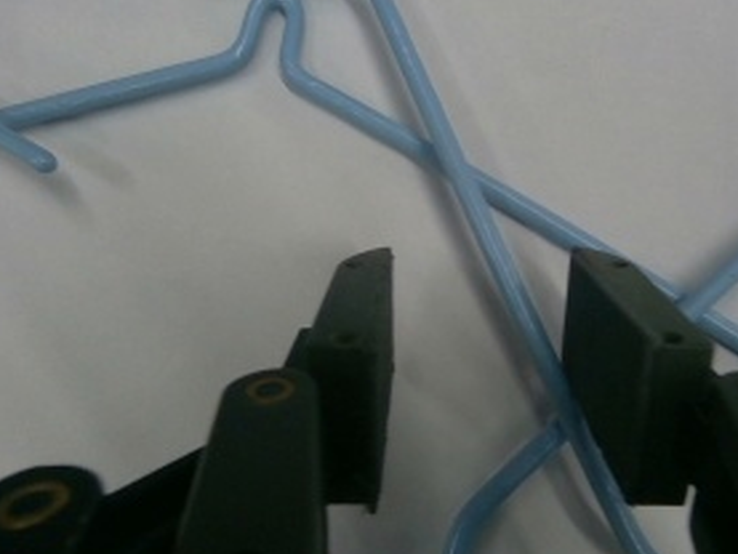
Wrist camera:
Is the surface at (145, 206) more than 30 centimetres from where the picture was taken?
Nope
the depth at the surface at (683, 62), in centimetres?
Its depth is about 12.0 centimetres.
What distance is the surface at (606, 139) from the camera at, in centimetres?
The camera is 11.9 centimetres from the surface at (606, 139).
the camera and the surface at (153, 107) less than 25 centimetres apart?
Yep
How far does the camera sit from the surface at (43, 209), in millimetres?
Roughly 129 millimetres from the viewpoint.
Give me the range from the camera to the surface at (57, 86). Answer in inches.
5.2 inches, roughly.
